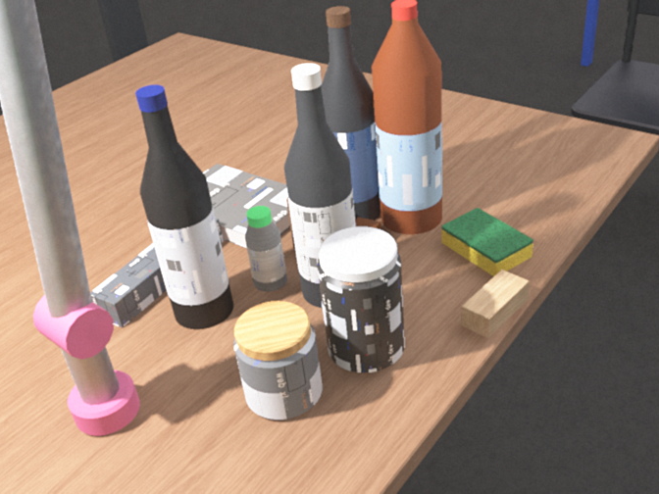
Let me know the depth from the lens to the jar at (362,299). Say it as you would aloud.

seven hundred eighty-seven millimetres

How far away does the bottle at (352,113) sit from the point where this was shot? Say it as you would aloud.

nine hundred ninety millimetres

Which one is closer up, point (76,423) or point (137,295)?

point (76,423)

